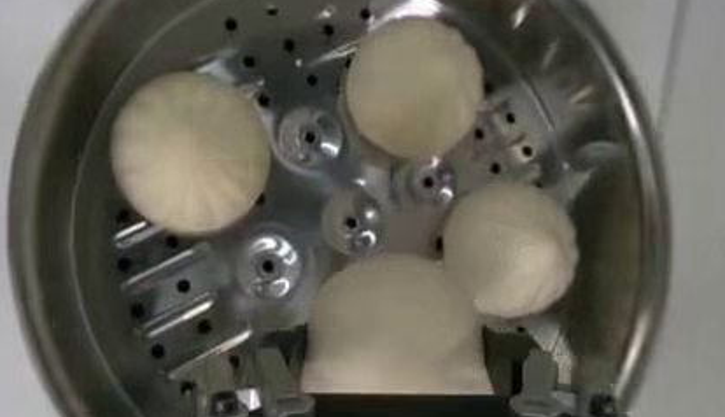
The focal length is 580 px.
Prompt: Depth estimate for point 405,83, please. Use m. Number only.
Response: 0.298

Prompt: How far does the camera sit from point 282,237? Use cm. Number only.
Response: 30.8

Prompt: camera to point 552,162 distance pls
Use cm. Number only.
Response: 32.2

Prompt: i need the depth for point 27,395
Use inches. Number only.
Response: 15.6

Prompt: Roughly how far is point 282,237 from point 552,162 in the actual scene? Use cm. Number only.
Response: 15.6

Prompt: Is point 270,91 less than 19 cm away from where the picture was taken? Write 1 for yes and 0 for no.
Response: 0

